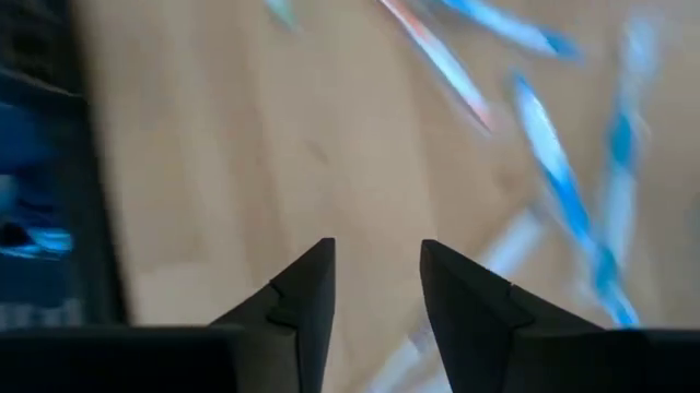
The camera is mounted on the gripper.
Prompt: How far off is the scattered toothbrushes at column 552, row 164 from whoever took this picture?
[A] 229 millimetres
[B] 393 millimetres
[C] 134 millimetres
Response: A

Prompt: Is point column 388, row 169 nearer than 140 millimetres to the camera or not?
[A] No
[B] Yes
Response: A

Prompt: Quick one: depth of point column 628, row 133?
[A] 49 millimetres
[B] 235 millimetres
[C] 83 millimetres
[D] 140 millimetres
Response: B

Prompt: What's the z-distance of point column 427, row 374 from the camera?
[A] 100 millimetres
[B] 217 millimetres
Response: B

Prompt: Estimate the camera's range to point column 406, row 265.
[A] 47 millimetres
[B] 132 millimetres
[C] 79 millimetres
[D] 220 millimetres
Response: D

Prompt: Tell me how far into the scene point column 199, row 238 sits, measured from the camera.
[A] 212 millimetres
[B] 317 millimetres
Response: A

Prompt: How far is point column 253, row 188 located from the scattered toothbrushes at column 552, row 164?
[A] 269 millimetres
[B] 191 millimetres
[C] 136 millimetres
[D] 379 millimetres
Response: B

